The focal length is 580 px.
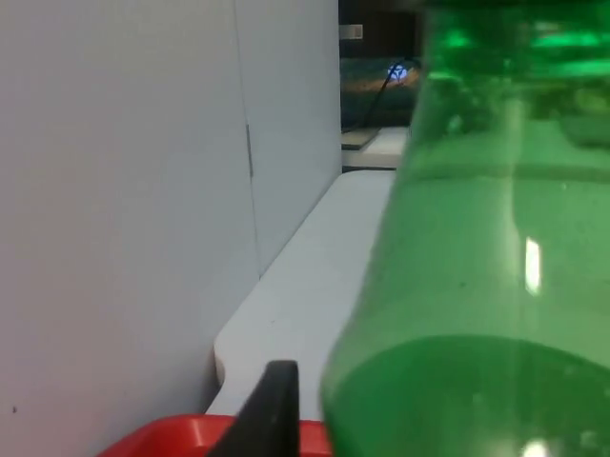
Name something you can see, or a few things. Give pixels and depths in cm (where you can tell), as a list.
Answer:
- green bottle (486,258)
- red tray (167,437): 30.1 cm

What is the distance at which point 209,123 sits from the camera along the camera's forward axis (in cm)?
40.1

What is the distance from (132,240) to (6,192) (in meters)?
0.094

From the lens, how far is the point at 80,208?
27.3 cm

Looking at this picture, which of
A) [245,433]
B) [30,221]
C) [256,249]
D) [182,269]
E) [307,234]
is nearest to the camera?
[245,433]

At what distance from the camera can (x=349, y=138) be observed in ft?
3.679

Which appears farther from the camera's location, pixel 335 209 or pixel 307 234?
pixel 335 209

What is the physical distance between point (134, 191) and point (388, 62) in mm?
974

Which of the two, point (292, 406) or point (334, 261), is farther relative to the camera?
point (334, 261)

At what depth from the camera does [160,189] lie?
0.342m

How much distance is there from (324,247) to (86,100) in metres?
0.337

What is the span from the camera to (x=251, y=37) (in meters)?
0.471

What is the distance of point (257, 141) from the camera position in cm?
49.6

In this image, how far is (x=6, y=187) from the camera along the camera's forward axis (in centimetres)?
22.8

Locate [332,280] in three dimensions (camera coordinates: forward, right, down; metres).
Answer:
(0.506, 0.020, 0.036)

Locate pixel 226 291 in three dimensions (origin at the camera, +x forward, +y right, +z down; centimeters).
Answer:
(44.3, -6.2, 4.0)

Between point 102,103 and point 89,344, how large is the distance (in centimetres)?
11.7

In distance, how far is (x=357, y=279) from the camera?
1.663ft
